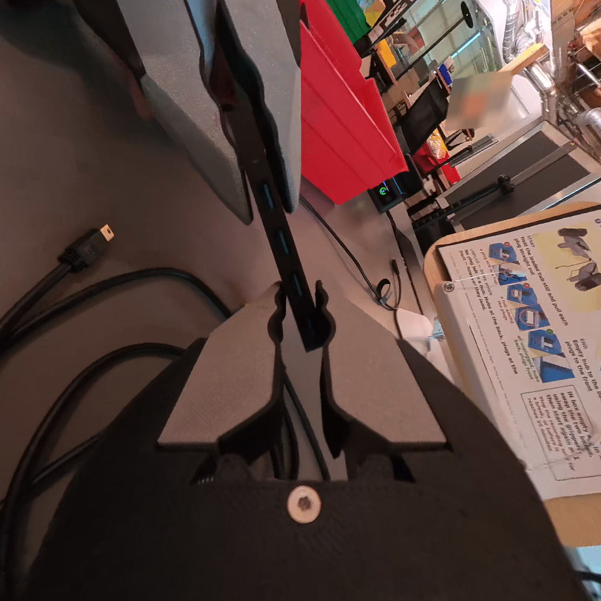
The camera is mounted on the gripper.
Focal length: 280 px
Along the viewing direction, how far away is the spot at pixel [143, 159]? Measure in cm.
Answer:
19.6 centimetres
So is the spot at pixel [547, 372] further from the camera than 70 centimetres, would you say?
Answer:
nope
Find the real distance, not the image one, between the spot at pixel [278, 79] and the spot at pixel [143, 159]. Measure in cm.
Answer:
11.8 centimetres
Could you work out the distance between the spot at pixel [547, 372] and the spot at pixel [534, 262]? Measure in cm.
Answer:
13.0 centimetres
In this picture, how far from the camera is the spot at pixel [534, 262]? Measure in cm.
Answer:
33.9 centimetres
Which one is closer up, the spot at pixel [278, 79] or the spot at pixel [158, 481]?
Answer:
the spot at pixel [158, 481]
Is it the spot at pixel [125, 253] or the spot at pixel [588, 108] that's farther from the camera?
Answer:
the spot at pixel [588, 108]
